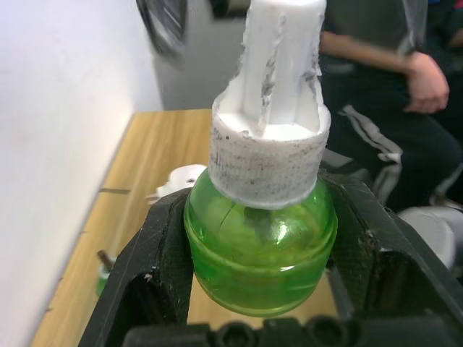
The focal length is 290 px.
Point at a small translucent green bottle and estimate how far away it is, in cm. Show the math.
Pixel: (259, 259)
Endpoints: (188, 239), (330, 251)
Size in pixels = √((330 − 188)² + (251 − 239)²) = 143 px
Real size ≈ 3.6 cm
Distance from the camera = focal length × real size / size in pixels = 290 × 3.6 / 143 = 7.3 cm
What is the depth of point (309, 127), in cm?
6.0
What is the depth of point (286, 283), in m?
0.071
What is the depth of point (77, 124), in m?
0.373
